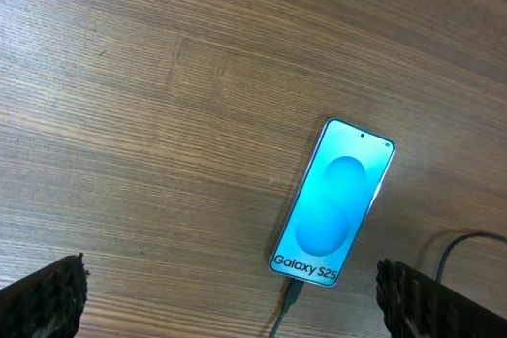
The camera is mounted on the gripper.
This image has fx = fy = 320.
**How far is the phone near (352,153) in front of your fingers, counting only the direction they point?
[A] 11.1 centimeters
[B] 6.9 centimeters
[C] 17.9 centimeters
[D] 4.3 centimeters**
C

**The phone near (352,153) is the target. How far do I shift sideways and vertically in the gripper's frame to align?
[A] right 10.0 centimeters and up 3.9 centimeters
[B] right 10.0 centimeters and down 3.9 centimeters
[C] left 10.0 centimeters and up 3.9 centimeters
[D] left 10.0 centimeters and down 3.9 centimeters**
B

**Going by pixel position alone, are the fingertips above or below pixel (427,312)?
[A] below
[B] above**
B

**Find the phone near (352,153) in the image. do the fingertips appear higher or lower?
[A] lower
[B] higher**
A

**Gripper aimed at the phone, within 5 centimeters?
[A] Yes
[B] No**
B

